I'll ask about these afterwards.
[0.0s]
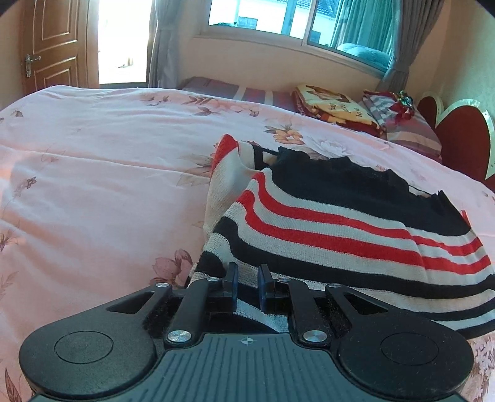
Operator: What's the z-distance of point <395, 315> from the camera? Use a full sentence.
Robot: In this image, the depth of point <395, 315> is roughly 6.3cm.
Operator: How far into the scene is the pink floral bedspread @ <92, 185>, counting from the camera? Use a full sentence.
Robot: The camera sees the pink floral bedspread @ <92, 185> at a depth of 23.6cm.
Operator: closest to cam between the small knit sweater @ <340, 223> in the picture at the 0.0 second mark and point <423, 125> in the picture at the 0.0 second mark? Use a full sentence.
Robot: The small knit sweater @ <340, 223> in the picture at the 0.0 second mark and point <423, 125> in the picture at the 0.0 second mark differ in depth, and the closer of them is the small knit sweater @ <340, 223> in the picture at the 0.0 second mark.
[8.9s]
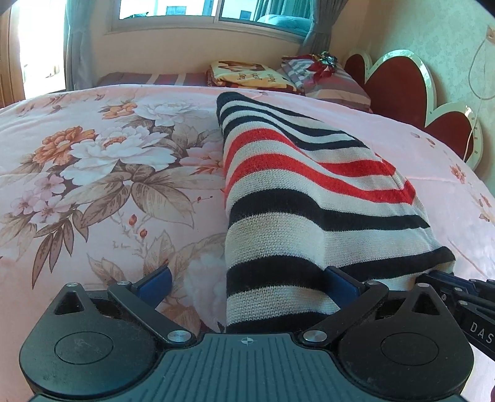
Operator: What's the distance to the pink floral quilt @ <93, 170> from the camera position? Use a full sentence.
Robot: The pink floral quilt @ <93, 170> sits 21.4cm from the camera.
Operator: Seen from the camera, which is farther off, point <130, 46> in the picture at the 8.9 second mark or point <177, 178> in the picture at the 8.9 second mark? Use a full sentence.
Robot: Depth comparison of point <130, 46> in the picture at the 8.9 second mark and point <177, 178> in the picture at the 8.9 second mark: the farther is point <130, 46> in the picture at the 8.9 second mark.
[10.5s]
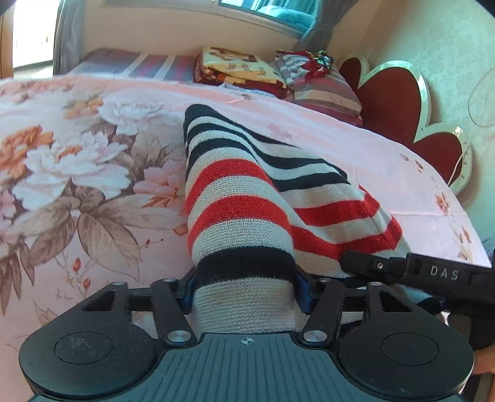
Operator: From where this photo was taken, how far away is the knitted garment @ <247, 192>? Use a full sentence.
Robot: The range from the camera to the knitted garment @ <247, 192> is 13.9cm.
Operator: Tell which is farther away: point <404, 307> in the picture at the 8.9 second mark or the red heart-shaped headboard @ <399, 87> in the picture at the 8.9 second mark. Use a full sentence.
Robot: Depth comparison of point <404, 307> in the picture at the 8.9 second mark and the red heart-shaped headboard @ <399, 87> in the picture at the 8.9 second mark: the farther is the red heart-shaped headboard @ <399, 87> in the picture at the 8.9 second mark.
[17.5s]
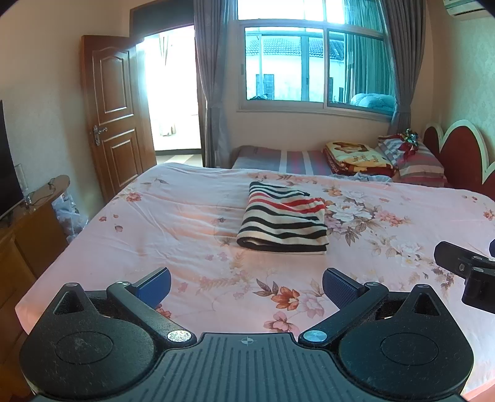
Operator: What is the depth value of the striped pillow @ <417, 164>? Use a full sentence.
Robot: The scene depth at the striped pillow @ <417, 164> is 142.0cm.
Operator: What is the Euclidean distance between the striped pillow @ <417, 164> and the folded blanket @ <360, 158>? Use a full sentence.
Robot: In the real scene, the striped pillow @ <417, 164> and the folded blanket @ <360, 158> are separated by 49.5cm, point to point.
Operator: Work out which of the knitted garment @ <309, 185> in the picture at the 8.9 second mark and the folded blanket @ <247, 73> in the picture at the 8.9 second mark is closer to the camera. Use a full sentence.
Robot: Weighing the knitted garment @ <309, 185> in the picture at the 8.9 second mark against the folded blanket @ <247, 73> in the picture at the 8.9 second mark for camera distance, the nearer is the knitted garment.
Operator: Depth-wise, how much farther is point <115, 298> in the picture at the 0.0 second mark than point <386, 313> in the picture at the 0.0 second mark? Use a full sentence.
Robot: Measured from the camera, point <115, 298> in the picture at the 0.0 second mark sits behind point <386, 313> in the picture at the 0.0 second mark by 9.0cm.
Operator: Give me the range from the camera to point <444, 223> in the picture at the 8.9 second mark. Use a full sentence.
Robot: The z-distance from the camera to point <444, 223> in the picture at the 8.9 second mark is 26.1cm.
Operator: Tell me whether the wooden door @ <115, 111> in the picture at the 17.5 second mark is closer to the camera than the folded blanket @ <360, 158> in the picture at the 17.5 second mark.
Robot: No
